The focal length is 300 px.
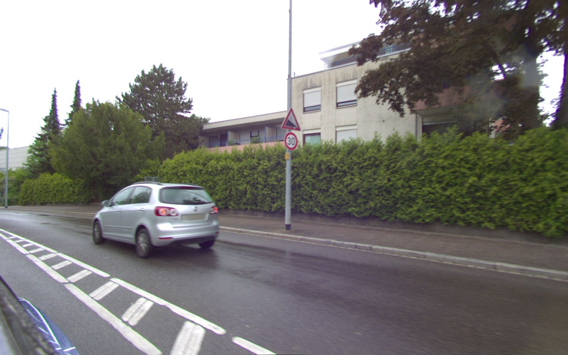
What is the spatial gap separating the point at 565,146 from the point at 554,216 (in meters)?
1.57

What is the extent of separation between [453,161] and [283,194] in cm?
615

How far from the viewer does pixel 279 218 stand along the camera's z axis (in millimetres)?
12480

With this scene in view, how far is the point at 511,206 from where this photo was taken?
7335 mm

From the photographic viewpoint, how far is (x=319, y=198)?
10.7 m

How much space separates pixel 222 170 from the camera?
14424 millimetres

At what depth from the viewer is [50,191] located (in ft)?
98.6

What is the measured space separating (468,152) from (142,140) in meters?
20.1

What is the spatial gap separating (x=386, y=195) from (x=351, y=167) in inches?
57.9

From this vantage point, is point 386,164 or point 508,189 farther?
point 386,164

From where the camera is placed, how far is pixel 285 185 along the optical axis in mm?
11826

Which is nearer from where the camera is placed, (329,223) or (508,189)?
(508,189)

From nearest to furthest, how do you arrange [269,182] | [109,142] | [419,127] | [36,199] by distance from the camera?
[269,182], [419,127], [109,142], [36,199]

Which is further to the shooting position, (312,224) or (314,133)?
(314,133)

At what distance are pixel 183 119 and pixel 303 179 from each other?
22383 mm

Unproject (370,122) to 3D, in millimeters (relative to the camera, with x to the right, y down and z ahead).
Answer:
(5383, -3067, 17412)

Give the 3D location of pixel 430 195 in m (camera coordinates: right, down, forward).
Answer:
(4.31, 0.54, 8.44)

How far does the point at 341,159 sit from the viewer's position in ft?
33.3

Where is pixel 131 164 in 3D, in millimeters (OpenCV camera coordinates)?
(-9988, -815, 19898)

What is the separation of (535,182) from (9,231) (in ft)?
52.9

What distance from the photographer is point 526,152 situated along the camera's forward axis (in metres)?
7.10

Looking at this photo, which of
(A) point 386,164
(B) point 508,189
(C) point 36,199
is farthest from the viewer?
(C) point 36,199

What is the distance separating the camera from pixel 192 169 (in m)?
15.9
